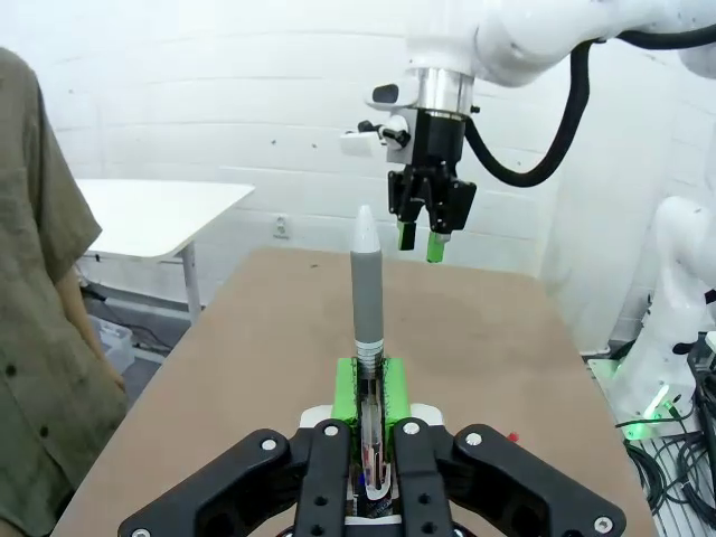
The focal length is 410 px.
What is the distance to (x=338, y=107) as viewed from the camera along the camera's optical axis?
1.564 m

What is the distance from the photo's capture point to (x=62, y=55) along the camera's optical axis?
1.528 metres

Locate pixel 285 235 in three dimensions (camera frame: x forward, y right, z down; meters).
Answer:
(1.847, -0.331, -0.179)

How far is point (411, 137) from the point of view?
0.443 metres

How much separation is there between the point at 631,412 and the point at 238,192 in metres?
1.169

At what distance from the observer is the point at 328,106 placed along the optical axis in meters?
1.567

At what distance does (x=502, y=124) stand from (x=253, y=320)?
1326 mm

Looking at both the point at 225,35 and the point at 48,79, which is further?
the point at 48,79

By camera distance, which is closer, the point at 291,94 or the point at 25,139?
the point at 25,139

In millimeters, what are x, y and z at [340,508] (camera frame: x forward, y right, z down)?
(76, -4, 50)

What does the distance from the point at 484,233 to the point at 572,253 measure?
416 millimetres

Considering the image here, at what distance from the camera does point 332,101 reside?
1557 mm

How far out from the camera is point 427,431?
102 mm

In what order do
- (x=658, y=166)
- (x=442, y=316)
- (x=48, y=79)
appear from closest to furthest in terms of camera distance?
(x=442, y=316) → (x=658, y=166) → (x=48, y=79)

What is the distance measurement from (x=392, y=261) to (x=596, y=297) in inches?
55.43

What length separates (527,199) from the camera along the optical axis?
1.581 meters

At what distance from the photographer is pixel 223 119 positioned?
1643 millimetres
